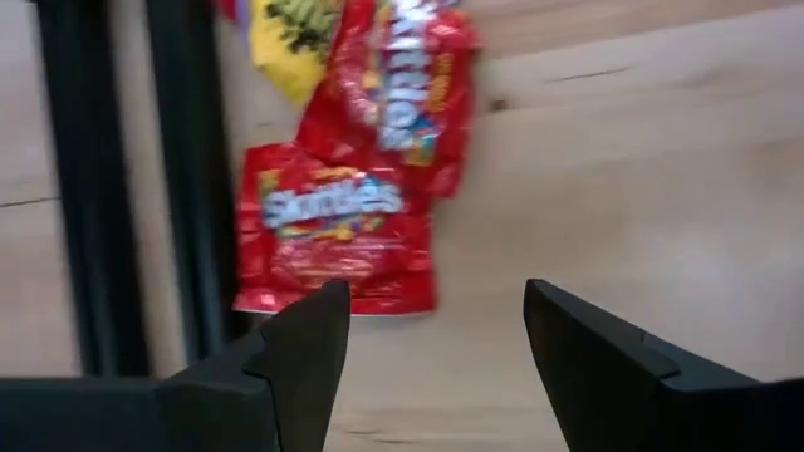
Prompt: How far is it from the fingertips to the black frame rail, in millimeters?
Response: 122

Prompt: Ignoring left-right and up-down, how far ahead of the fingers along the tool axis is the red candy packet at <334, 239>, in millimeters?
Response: 45

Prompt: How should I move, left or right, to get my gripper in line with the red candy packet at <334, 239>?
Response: left

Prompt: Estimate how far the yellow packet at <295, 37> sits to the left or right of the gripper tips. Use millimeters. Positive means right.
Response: -50

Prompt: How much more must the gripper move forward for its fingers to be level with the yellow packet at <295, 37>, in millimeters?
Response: 64

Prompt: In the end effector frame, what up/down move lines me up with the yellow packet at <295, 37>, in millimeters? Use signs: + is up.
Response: 71

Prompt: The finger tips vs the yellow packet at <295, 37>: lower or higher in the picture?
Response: lower

